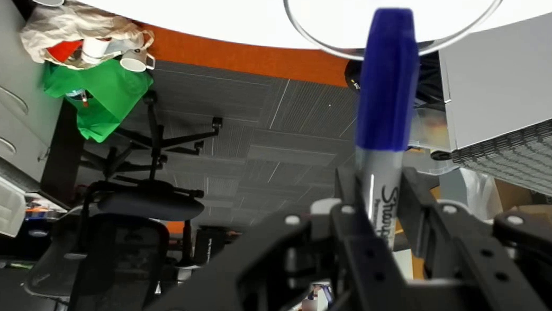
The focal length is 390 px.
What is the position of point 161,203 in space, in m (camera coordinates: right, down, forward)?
(-0.622, 0.262, 2.173)

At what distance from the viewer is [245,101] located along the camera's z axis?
7.016 ft

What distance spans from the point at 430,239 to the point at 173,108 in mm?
2239

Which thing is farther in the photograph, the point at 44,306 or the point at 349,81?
the point at 44,306

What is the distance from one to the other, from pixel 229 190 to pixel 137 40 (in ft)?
9.012

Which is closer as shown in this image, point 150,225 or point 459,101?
point 459,101

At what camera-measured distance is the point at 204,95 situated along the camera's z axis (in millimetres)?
2086

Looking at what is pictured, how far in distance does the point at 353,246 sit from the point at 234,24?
24.4cm

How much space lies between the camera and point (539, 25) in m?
0.962

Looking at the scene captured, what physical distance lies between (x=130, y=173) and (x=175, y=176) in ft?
1.719

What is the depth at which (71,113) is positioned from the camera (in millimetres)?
1996

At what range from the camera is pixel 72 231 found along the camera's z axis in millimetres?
2653

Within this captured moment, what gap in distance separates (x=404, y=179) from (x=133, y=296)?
9.574 feet

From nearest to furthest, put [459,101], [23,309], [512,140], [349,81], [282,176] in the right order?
[512,140]
[459,101]
[349,81]
[282,176]
[23,309]

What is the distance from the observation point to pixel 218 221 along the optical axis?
19.437 ft

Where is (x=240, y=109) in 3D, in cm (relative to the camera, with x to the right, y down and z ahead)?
(-20.4, -26.2, 224.6)

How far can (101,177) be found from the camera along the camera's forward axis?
3380mm

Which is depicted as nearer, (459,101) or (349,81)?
(459,101)

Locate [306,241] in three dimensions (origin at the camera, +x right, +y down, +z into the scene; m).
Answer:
(0.009, 0.026, 0.119)

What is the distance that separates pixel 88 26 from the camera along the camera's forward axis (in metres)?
1.326

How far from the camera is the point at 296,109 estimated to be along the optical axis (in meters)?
2.218

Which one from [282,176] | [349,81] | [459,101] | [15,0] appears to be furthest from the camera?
[282,176]

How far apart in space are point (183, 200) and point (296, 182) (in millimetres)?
1658
